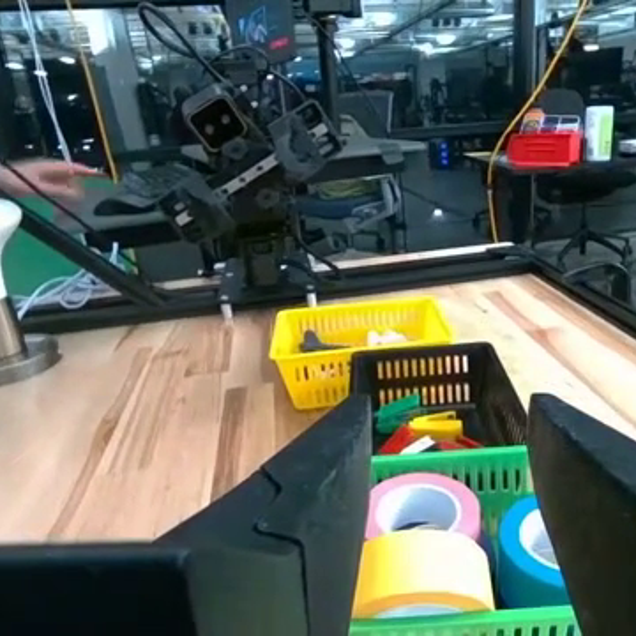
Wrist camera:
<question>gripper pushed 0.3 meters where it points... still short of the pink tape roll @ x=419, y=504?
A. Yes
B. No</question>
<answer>B</answer>
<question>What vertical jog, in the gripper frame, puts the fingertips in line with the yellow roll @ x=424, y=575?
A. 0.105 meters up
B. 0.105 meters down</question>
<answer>B</answer>
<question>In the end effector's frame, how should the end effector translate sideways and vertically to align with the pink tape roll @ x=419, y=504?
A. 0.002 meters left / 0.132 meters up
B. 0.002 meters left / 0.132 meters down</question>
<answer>B</answer>
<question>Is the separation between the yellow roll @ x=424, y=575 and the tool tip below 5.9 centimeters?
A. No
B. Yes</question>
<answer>A</answer>
